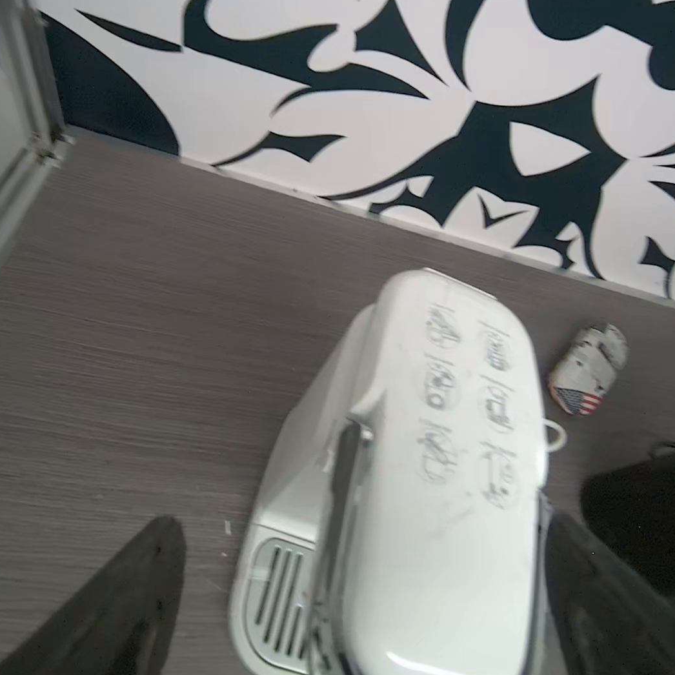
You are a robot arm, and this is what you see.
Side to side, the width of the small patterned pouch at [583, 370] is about 6.9 cm.
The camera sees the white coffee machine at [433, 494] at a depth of 17.4 cm.
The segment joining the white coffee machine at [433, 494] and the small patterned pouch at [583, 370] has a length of 43.4 cm.
